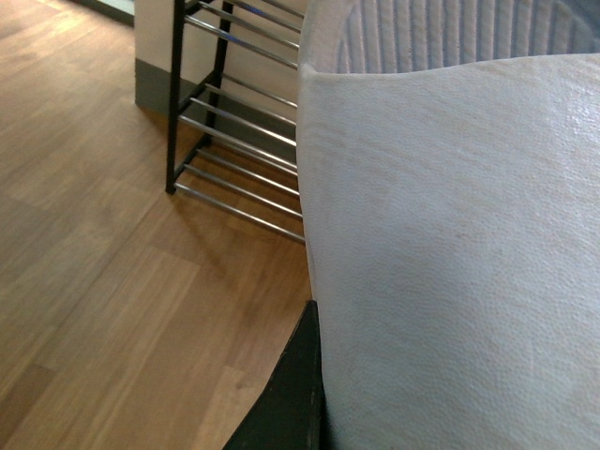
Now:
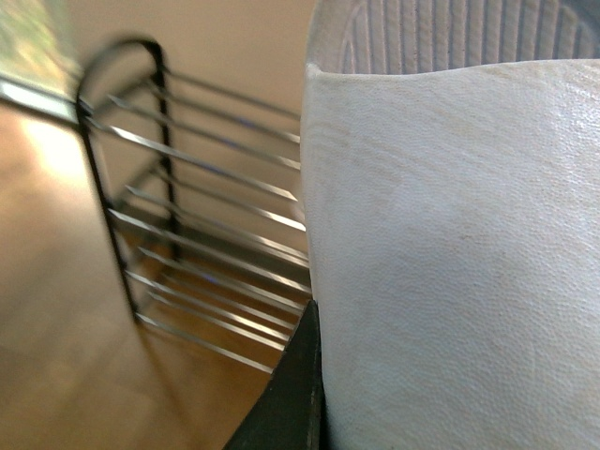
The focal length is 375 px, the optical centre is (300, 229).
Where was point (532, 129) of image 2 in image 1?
moved
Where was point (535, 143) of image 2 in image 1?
moved
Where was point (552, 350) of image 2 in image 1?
moved
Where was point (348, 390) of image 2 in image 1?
on the gripper
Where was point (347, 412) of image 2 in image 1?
on the gripper
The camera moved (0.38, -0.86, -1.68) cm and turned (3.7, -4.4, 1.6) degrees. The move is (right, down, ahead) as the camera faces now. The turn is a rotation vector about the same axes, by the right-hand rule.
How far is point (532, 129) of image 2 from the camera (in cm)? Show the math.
Same point in image 1: it moved, so can't triangulate
Depth ≈ 6.8 cm
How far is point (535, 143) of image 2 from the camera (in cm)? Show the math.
Same point in image 1: it moved, so can't triangulate
Depth ≈ 6.7 cm
